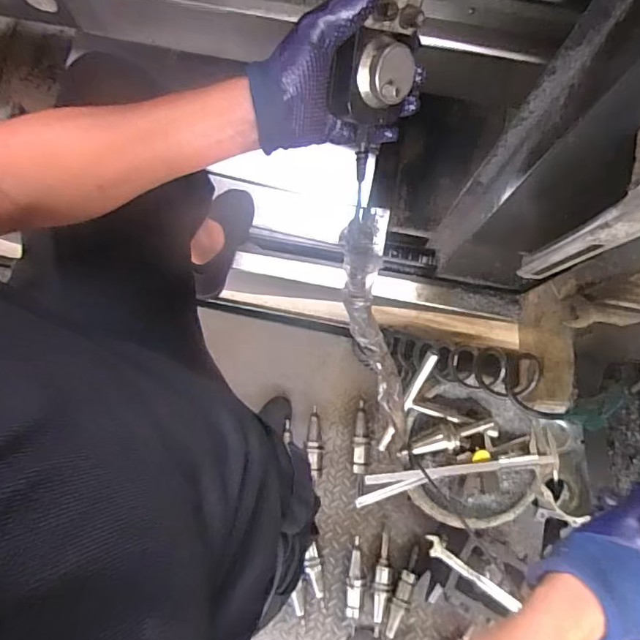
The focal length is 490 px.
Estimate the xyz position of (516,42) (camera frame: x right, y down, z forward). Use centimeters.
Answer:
(38.3, -54.2, 94.8)

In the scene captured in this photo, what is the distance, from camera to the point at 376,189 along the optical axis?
55.52 inches

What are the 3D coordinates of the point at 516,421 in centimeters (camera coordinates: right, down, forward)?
(40.9, 21.1, 102.8)

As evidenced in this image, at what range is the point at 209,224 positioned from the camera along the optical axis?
31.06 inches

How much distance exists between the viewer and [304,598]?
1251 millimetres

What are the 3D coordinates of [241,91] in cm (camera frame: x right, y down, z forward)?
(-6.4, -18.6, 39.8)

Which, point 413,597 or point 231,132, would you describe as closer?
point 231,132

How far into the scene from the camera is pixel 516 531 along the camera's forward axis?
1.28 metres

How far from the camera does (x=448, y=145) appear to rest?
1.41 meters

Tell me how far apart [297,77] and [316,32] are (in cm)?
3.4

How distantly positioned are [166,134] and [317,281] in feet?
1.70

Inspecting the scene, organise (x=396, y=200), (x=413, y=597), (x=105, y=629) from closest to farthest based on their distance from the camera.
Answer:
(x=105, y=629), (x=413, y=597), (x=396, y=200)

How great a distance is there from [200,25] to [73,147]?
33.13 inches

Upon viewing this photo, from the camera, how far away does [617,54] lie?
14.77 inches

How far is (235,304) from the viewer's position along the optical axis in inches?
53.42

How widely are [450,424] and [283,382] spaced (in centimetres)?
53.5

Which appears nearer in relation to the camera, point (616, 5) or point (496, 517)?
point (616, 5)

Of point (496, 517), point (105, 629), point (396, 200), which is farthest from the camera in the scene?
point (396, 200)

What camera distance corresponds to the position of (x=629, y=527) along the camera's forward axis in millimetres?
358

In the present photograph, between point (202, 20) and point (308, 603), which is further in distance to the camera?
point (308, 603)

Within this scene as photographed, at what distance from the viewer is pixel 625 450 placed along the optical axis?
60.8 centimetres

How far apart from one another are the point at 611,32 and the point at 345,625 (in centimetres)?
131.8

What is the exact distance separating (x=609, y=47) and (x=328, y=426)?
3.659 feet
